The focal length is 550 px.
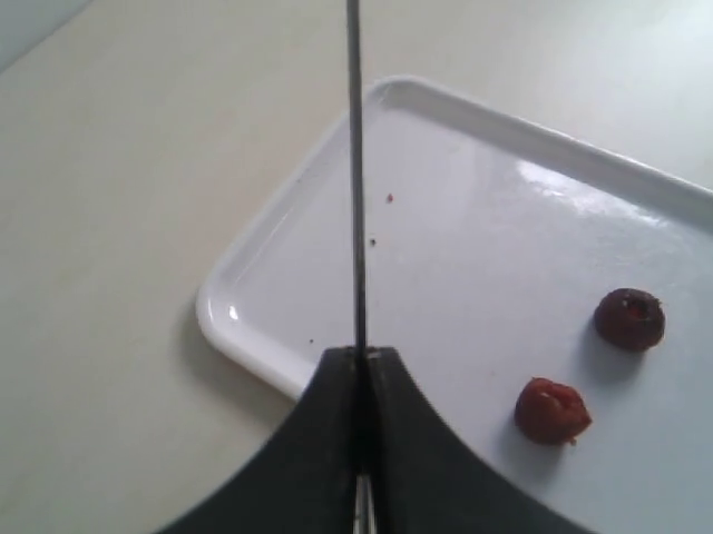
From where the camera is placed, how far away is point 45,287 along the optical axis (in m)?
0.278

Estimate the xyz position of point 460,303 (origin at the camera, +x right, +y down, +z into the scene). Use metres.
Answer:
(0.051, 0.029, 0.260)

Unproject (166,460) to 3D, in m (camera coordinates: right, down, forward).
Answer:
(-0.078, 0.091, 0.231)

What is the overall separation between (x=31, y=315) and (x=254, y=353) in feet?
0.381

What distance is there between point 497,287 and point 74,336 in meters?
0.204

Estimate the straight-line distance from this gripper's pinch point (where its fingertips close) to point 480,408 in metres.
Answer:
0.132

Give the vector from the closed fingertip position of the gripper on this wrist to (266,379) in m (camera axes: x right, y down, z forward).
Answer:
(-0.040, 0.028, 0.121)

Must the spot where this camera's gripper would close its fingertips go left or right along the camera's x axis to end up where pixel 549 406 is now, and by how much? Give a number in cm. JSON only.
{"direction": "right", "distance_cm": 7.6}

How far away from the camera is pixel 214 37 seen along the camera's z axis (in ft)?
1.230

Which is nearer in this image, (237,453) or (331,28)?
(237,453)

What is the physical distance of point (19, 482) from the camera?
0.229 m

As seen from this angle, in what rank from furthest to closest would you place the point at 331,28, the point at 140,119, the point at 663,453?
the point at 331,28, the point at 140,119, the point at 663,453

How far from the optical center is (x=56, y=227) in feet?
0.977

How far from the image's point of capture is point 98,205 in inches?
12.00

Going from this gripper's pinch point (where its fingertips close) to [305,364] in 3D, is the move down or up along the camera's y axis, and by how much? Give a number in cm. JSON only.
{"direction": "down", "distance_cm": 2.3}

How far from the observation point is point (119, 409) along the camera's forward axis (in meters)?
0.243

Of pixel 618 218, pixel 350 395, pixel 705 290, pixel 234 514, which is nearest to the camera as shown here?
pixel 234 514

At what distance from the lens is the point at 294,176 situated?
0.979ft

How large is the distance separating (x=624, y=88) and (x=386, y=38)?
15.1 centimetres

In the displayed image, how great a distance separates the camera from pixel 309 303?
264 mm

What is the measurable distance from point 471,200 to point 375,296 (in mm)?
76

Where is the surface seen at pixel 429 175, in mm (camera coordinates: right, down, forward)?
(41, -37, 302)

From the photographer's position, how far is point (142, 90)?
0.352m

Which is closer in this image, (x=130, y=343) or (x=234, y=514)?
(x=234, y=514)

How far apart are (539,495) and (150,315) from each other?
0.621 ft

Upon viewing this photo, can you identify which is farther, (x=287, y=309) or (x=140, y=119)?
(x=140, y=119)

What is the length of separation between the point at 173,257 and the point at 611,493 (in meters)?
0.224
